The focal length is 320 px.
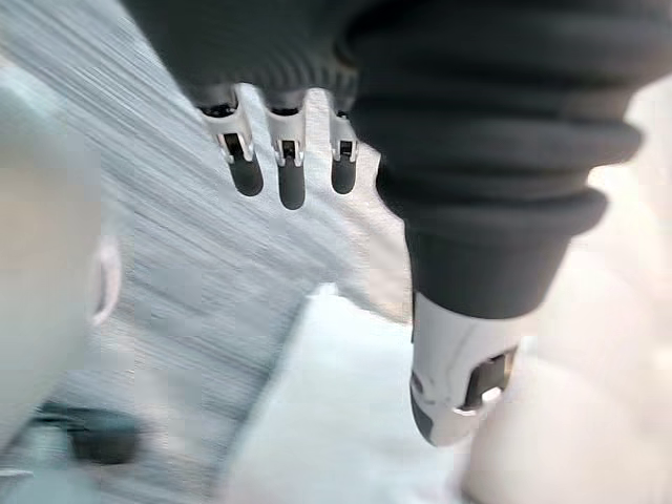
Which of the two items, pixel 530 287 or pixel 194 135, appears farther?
pixel 194 135

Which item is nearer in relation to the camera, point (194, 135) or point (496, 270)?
point (496, 270)

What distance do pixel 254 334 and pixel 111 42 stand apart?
20.97 inches

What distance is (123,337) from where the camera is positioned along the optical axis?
1.586 feet

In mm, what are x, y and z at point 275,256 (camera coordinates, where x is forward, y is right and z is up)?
(610, -133, 8)

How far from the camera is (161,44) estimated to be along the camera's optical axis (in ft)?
0.247

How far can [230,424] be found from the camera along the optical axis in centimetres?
53.9

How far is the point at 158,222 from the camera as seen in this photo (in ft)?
1.709

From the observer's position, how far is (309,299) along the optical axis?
0.631 metres

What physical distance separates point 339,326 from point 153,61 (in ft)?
1.851

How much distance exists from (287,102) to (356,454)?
0.446 m

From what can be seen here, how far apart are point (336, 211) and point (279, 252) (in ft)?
0.517

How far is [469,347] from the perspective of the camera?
78 millimetres

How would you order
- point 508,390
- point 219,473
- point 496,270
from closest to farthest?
point 496,270, point 508,390, point 219,473

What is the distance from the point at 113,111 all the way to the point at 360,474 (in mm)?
647

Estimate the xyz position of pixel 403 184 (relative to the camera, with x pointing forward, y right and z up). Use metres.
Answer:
(0.065, 0.012, 0.016)

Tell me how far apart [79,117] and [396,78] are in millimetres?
620

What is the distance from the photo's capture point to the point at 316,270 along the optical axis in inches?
25.45

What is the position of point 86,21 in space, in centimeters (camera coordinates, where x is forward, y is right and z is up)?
(49.5, -40.7, 37.8)

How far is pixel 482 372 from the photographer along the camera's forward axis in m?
0.085

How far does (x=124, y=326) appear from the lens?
485mm

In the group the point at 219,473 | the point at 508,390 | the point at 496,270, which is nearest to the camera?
the point at 496,270

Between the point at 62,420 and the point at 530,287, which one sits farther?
the point at 62,420
